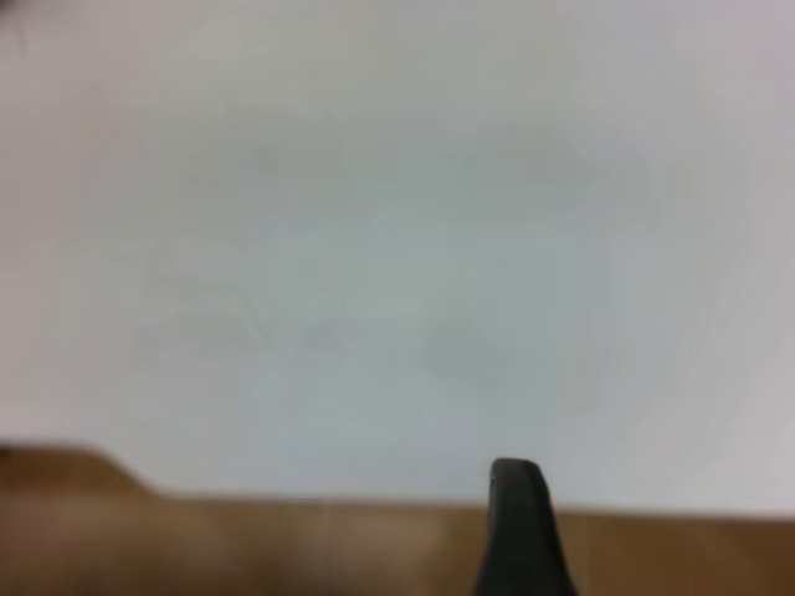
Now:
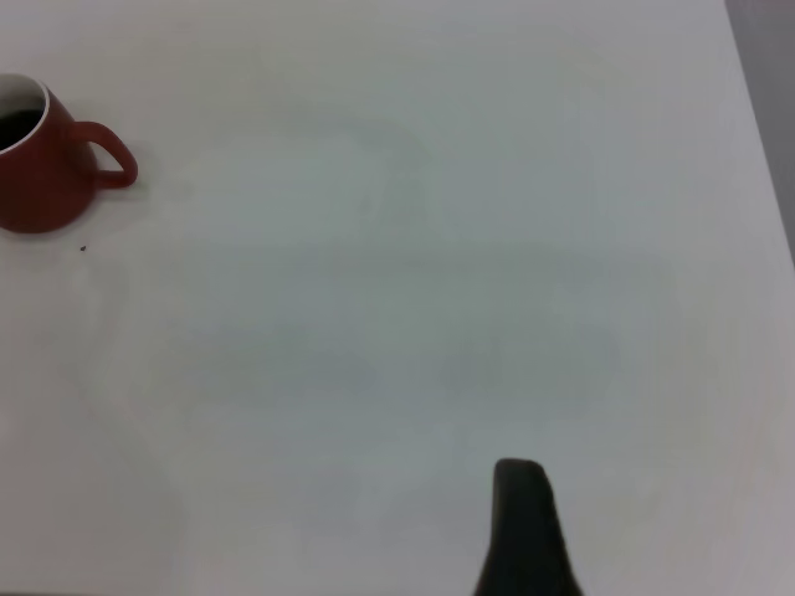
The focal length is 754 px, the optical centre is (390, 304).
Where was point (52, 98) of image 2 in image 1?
out of view
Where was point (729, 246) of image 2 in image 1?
[786, 61]
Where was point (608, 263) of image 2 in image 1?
[646, 80]
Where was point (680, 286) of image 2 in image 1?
[725, 108]
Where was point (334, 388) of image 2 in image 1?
[334, 224]
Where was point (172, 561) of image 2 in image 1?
[167, 405]
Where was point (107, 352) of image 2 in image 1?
[79, 178]
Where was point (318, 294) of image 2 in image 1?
[314, 114]
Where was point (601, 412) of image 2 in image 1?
[624, 254]
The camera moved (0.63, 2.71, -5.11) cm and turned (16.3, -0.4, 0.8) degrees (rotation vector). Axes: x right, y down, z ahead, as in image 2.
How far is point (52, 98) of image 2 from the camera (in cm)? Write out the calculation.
Match in image 1: out of view, so can't triangulate
Estimated depth ~ 52.9 cm
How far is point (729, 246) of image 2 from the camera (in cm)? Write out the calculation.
Match in image 1: (786, 61)
Lens distortion: small
Without the rotation = (786, 61) rotated by (-16.3, 0.4, -0.8) degrees = (771, 278)
Parallax in x = 771 - 729 = 42 px
Pixels from centre = 771 - 390 = 381 px
Depth = (focal length * move right - pixels from centre * move ahead) / parallax = (754 * 0.63 - 381 * (-5.11)) / 42 = (475.02 - (-1946.91)) / 42 = 2421.93 / 42 = 57.7 cm
